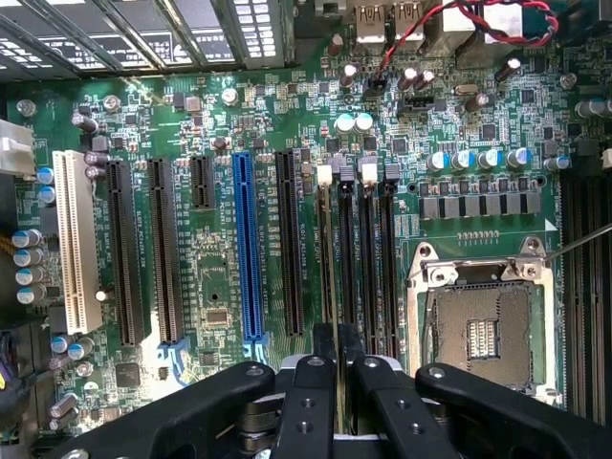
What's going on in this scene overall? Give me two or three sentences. The view looks down on a green circuit board packed with long expansion and memory slots, small chips and cylindrical capacitors. A metal-framed processor socket sits open on the right, and a twisted red and black cable runs across the top. A black gripper comes in from the bottom, with its fingers close together near the memory slots.
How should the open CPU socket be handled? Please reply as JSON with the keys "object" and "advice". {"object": "CPU socket", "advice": "Avoid touching the exposed contact area in the middle, and move only the metal frame and its levers, gently."}
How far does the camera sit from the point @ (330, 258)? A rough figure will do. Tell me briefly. That's 19 centimeters.
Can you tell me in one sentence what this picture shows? A black robotic gripper is reaching over a green computer motherboard inside a metal case.
